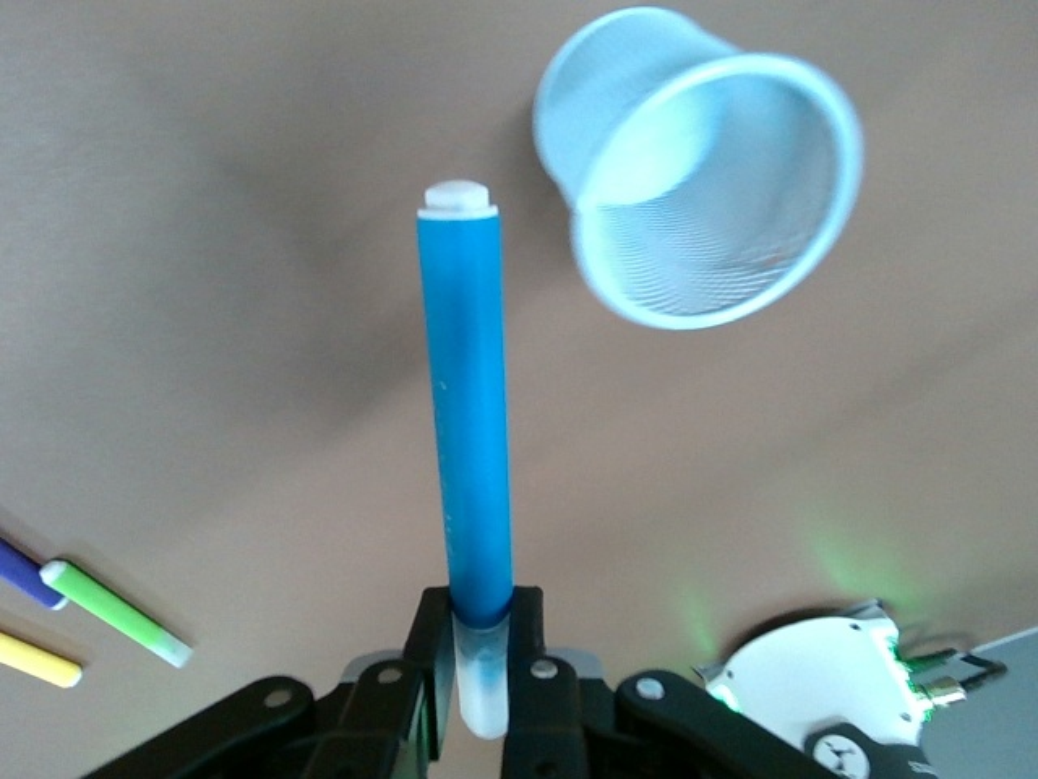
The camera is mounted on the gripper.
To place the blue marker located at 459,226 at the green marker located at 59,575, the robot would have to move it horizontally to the left in the image.
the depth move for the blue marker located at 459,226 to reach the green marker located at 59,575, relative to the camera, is farther
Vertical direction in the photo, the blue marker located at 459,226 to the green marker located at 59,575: down.
